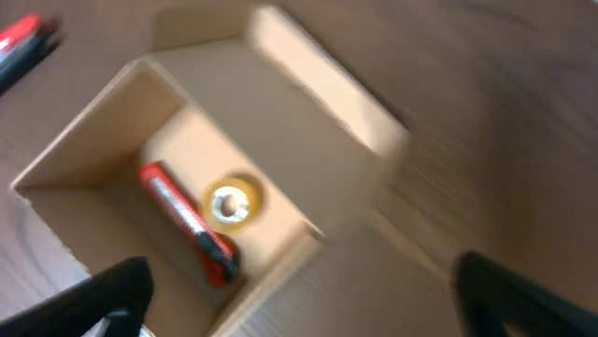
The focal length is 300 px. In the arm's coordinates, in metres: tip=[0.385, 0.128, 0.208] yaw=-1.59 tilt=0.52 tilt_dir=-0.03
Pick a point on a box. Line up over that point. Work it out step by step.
Box: pixel (237, 102)
Spot straight below the gripper: (295, 222)
Error right in the image ~ -0.047 m
Error up in the image ~ 0.099 m
Image right, in the arm's axes = (cos(yaw), sin(yaw)) = (cos(-1.59), sin(-1.59)) = (-0.019, -1.000)
Image up, in the arm's axes = (-sin(yaw), cos(yaw)) = (1.000, -0.019)
Move = error right * image right + error up * image up = -0.047 * (-0.019, -1.000) + 0.099 * (1.000, -0.019) = (0.100, 0.045) m
Goal = tip + move = (0.385, 0.128) + (0.100, 0.045) = (0.485, 0.173) m
Distance to move = sqrt(0.100**2 + 0.045**2) = 0.110 m
Lined up to begin with (within 0.02 m)? 0.110 >= 0.02, so no
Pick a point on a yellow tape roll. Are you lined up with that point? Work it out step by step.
Yellow tape roll: pixel (234, 197)
Spot straight below the gripper: (295, 222)
Error right in the image ~ -0.061 m
Error up in the image ~ 0.025 m
Image right, in the arm's axes = (cos(yaw), sin(yaw)) = (cos(-1.59), sin(-1.59)) = (-0.019, -1.000)
Image up, in the arm's axes = (-sin(yaw), cos(yaw)) = (1.000, -0.019)
Move = error right * image right + error up * image up = -0.061 * (-0.019, -1.000) + 0.025 * (1.000, -0.019) = (0.026, 0.061) m
Goal = tip + move = (0.385, 0.128) + (0.026, 0.061) = (0.411, 0.189) m
Distance to move = sqrt(0.026**2 + 0.061**2) = 0.066 m
Lined up (within 0.02 m)? 0.066 >= 0.02, so no
